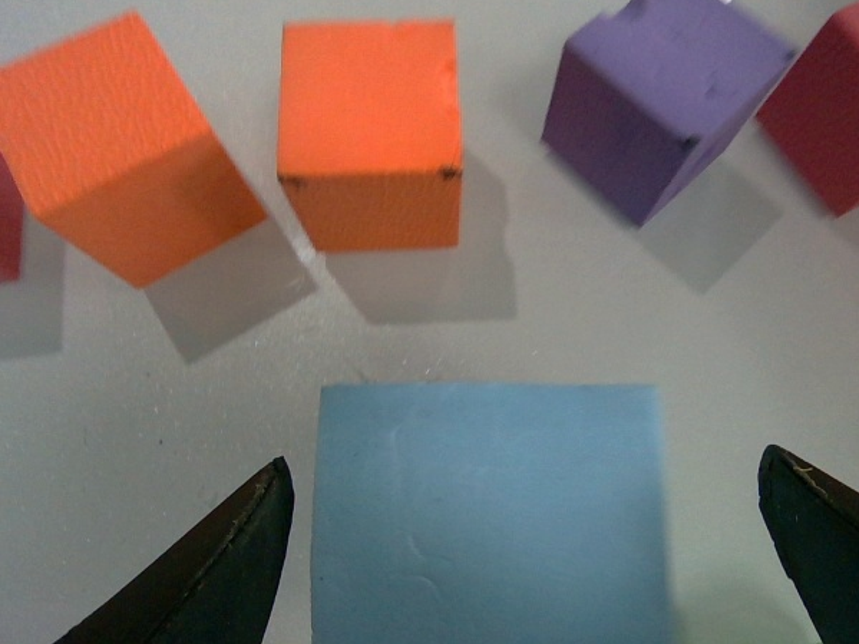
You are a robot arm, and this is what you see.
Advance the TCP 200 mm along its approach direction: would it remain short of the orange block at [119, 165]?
no
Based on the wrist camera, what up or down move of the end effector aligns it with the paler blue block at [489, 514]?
down by 2 mm
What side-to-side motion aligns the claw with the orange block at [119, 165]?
left by 112 mm
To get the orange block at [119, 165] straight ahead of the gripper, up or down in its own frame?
up
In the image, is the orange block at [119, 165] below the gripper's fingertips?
no
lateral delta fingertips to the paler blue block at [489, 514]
left by 4 mm
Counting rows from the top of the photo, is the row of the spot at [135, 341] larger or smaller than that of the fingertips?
smaller
